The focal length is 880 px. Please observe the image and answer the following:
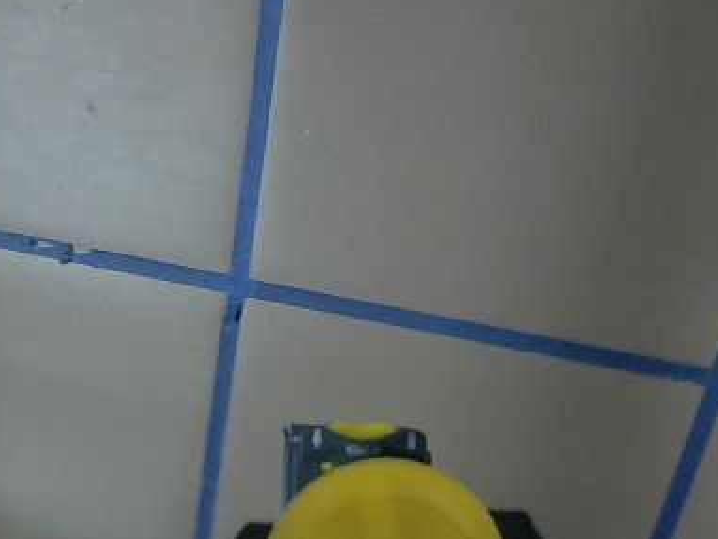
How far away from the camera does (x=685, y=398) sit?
0.438m

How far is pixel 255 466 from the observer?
0.485 metres

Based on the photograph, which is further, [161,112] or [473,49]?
[161,112]

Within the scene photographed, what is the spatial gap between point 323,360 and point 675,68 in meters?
0.217

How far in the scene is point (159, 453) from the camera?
19.32 inches

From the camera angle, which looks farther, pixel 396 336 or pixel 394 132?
pixel 396 336

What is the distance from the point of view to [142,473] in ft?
1.631

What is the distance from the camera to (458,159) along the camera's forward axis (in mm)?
409

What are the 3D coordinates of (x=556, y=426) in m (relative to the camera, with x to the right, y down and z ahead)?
(0.100, 0.080, 0.452)

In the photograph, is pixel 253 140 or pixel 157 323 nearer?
pixel 253 140

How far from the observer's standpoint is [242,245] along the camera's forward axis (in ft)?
1.438

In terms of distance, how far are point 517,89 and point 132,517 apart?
32.4 cm

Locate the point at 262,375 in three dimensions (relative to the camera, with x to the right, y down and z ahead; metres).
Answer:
(-0.051, 0.056, 0.464)

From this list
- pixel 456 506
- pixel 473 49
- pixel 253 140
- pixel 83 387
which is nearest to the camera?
pixel 456 506

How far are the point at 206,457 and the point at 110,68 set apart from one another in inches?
8.54

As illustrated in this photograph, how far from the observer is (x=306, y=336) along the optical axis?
452 mm

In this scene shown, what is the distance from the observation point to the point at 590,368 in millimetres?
439

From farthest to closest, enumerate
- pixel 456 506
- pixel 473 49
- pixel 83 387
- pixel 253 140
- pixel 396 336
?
pixel 83 387, pixel 396 336, pixel 253 140, pixel 473 49, pixel 456 506

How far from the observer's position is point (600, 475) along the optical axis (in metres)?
0.460

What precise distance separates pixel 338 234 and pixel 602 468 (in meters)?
0.181

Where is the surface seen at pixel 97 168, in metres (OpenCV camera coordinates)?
(-0.132, -0.051, 0.433)

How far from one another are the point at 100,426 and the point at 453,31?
0.288 metres

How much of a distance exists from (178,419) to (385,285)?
0.142 meters
